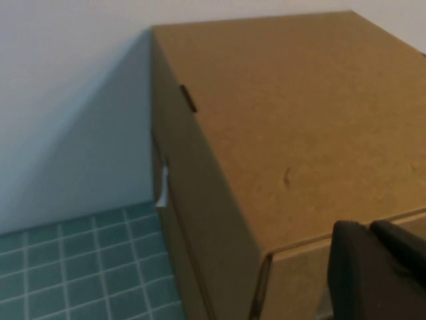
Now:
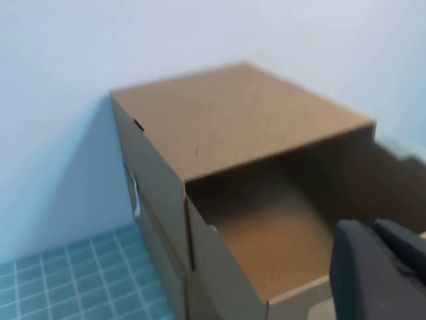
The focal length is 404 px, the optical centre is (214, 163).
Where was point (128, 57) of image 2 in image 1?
out of view
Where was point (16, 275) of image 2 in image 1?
out of view
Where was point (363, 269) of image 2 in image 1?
on the gripper
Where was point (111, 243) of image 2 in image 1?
[119, 229]
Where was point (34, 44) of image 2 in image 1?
out of view
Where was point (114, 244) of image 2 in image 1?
[123, 230]
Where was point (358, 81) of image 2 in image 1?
out of view
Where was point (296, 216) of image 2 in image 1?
hidden
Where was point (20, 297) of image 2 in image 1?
out of view
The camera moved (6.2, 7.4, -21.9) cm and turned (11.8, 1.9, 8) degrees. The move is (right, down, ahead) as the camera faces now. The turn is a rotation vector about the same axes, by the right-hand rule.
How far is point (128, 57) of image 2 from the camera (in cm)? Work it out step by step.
In image 1: out of view, so can't triangulate
Depth ≈ 64.6 cm
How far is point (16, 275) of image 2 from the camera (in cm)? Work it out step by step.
In image 1: out of view, so can't triangulate
Depth ≈ 68.0 cm
